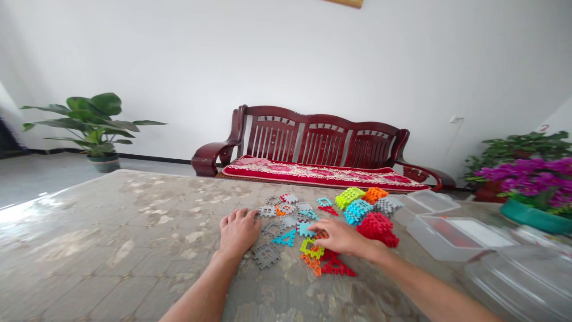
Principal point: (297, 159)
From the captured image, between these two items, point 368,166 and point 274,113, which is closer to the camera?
point 274,113

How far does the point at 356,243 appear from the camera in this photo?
0.937 feet

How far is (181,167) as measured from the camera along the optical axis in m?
1.750

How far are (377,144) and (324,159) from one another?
615 mm

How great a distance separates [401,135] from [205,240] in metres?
1.791

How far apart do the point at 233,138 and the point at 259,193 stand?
0.961 meters

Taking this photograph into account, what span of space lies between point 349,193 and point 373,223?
0.152m

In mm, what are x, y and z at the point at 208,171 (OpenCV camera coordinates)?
(-542, 100, 858)

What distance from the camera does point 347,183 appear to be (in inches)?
39.52

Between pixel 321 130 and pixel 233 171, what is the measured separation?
94.3 centimetres

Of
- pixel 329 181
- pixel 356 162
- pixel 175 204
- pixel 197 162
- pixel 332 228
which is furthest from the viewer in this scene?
pixel 356 162

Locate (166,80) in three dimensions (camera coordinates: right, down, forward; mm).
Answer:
(-1502, -1200, 1614)

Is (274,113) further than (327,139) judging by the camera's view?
No

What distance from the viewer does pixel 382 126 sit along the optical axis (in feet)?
4.765

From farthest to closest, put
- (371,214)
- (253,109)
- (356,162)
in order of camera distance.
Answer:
(356,162) → (253,109) → (371,214)

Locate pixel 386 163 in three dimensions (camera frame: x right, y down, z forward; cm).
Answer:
(98.0, 7.1, 153.5)

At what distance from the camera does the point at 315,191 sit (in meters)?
0.628

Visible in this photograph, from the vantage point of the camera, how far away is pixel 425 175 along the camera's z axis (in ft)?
3.952

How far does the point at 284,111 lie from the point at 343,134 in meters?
0.647

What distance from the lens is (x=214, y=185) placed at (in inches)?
22.19

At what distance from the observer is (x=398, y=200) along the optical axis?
462 millimetres

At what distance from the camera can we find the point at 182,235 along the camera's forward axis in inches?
13.31

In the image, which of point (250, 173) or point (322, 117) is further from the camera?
point (322, 117)
